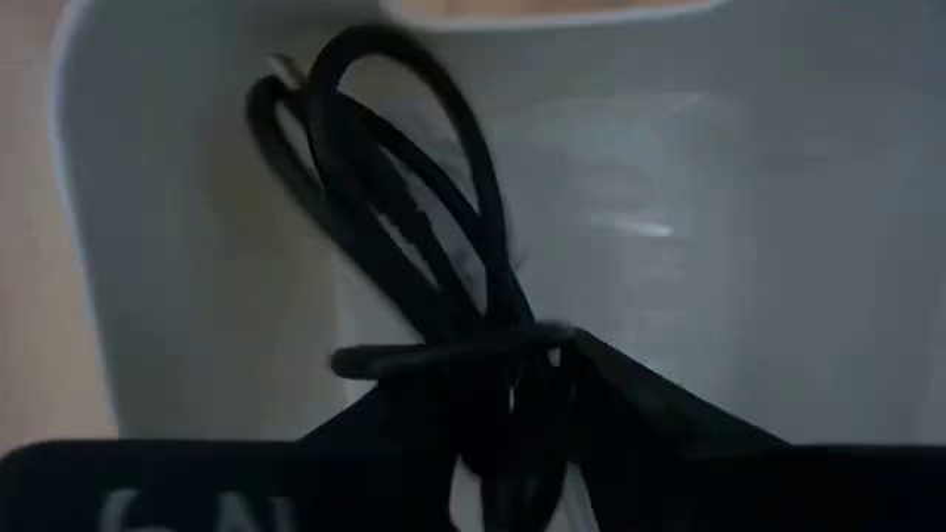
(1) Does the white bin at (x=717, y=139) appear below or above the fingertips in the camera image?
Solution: Above.
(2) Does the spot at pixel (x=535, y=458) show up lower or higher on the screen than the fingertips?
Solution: Lower.
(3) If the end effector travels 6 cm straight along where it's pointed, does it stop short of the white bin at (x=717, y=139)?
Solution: No.
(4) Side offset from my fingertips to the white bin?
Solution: Right 5 cm.
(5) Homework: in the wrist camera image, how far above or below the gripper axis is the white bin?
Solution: Up 5 cm.
